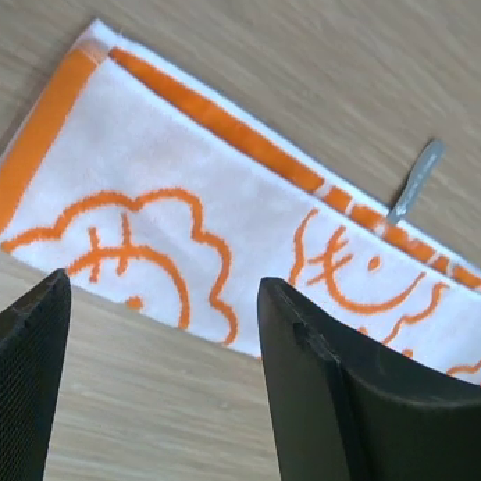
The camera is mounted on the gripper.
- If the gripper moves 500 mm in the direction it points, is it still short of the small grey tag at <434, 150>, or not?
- no
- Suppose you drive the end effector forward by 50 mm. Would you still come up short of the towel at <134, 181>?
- yes
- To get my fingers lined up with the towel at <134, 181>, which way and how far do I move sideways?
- 21 mm left
